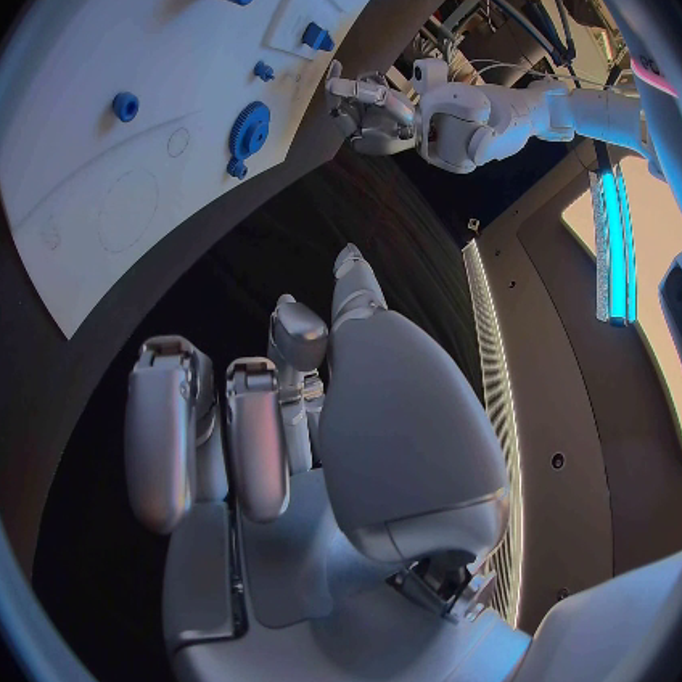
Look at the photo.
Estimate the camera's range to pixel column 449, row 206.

7.4 feet

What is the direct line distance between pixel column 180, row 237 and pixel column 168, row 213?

0.2 feet

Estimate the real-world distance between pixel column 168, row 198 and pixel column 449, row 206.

9.4 feet

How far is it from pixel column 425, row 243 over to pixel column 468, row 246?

3.8 feet

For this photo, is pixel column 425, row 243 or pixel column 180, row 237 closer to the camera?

Pixel column 180, row 237

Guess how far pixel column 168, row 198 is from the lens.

0.5 feet

